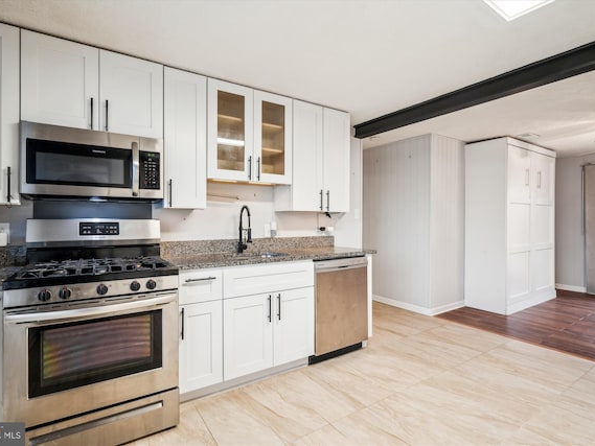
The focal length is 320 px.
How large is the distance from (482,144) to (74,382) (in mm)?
5230

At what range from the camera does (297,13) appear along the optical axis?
189 centimetres

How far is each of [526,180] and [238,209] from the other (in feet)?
14.0

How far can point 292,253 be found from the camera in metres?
3.16

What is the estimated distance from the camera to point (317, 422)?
2.05 meters

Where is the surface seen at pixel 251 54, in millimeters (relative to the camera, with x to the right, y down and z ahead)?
(-342, -1247, 2350)

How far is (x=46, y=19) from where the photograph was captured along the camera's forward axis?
189cm

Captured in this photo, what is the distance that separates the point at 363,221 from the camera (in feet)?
17.6

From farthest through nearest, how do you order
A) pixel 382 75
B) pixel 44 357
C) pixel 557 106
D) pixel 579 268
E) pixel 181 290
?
pixel 579 268
pixel 557 106
pixel 382 75
pixel 181 290
pixel 44 357

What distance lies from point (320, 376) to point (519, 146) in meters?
4.25

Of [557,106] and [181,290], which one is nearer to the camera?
[181,290]

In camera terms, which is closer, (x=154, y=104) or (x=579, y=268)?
(x=154, y=104)

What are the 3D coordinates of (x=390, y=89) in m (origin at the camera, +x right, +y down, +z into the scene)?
(0.87, -1.25, 3.01)

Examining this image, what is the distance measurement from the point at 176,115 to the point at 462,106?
257cm

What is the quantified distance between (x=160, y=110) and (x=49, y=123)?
2.35 feet

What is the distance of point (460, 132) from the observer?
14.0ft

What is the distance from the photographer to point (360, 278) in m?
3.11

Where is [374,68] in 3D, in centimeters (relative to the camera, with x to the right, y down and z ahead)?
(62, -125, 259)

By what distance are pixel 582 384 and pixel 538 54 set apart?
257cm

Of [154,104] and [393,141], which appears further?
[393,141]

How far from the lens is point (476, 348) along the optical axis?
3282 millimetres

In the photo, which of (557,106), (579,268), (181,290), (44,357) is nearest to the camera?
(44,357)

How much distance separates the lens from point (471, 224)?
15.6 feet
